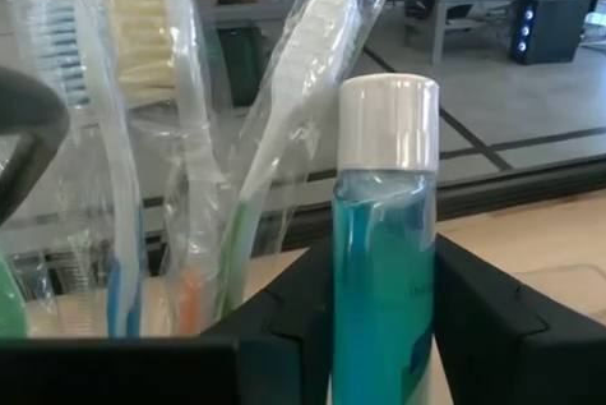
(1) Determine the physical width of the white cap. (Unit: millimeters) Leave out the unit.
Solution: 20
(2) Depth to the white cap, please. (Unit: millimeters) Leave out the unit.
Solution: 81
